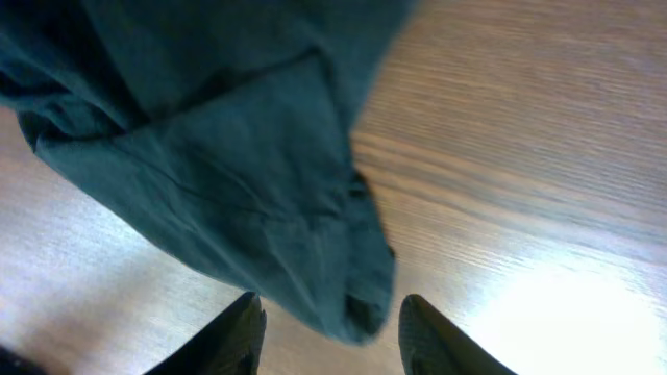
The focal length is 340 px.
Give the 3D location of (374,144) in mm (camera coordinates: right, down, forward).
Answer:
(25, -24, 196)

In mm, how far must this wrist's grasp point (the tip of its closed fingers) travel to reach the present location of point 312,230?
106

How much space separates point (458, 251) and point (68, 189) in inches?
12.65

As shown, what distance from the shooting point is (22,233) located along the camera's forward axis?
0.333 m

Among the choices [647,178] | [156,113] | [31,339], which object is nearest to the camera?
[647,178]

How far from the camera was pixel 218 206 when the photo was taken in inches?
8.40

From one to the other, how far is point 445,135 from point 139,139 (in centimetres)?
18.5

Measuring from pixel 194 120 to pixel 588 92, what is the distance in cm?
20.7

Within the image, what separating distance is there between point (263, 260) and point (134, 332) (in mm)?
194

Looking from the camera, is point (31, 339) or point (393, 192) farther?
point (31, 339)

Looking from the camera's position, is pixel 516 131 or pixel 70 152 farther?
pixel 70 152

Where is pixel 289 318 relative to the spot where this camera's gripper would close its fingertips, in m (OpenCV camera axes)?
(-0.030, 0.062, 0.154)

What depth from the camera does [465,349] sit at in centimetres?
6.2

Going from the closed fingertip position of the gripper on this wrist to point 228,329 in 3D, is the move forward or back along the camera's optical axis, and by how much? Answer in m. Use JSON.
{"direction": "back", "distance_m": 0.026}

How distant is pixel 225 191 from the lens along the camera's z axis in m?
0.211

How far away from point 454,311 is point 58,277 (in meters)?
0.366

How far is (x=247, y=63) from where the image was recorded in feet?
0.646

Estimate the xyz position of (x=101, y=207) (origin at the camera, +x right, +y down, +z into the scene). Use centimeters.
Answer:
(-19.5, 1.8, 28.6)

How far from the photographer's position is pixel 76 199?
0.293 m

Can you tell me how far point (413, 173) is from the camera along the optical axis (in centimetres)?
19.3

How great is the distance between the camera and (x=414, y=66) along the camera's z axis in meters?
0.179

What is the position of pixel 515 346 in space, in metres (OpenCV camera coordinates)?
(0.109, 0.094, 0.198)

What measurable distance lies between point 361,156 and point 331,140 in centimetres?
2.0

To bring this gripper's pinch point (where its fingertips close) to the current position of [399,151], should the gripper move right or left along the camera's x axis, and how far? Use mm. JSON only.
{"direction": "right", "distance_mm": 39}

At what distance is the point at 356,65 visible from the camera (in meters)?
0.181

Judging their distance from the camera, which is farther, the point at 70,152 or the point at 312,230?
the point at 70,152

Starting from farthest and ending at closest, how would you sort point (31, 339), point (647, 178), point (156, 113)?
point (31, 339), point (156, 113), point (647, 178)
